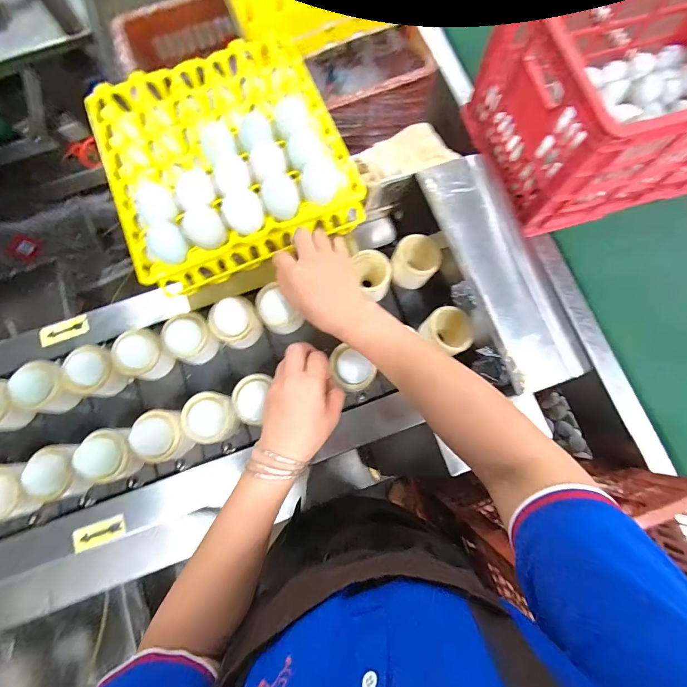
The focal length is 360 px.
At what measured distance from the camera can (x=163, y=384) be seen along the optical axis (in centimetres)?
49.9

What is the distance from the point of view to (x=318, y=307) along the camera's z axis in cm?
38.9

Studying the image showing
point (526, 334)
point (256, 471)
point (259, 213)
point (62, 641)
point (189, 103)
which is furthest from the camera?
point (62, 641)

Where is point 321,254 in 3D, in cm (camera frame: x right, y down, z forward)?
(-2.5, -10.1, 41.1)

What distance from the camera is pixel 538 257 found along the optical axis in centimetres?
65.0

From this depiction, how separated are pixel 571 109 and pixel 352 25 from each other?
13.93 inches

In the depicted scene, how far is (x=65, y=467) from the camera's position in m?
0.43

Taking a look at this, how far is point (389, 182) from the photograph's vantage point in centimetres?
48.3

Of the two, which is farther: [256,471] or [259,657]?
[256,471]

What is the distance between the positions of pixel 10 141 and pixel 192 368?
1261mm

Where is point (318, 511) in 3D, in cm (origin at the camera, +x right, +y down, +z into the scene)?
(-4.7, 31.7, 68.0)

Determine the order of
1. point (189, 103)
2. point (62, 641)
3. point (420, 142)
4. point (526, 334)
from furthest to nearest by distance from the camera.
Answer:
point (62, 641) → point (526, 334) → point (420, 142) → point (189, 103)

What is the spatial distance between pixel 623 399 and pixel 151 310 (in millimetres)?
771

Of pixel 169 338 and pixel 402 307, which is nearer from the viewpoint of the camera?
pixel 169 338

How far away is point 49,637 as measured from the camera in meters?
1.07

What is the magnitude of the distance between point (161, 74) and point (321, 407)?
51.0cm

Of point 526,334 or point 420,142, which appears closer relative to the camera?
point 420,142

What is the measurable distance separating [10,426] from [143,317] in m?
0.21

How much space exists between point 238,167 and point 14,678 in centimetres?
158.8

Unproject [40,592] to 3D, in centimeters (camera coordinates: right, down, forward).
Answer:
(-57.0, 46.9, 67.8)

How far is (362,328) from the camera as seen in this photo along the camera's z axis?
370mm

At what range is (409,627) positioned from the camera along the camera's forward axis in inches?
9.42

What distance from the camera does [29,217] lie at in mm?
1371
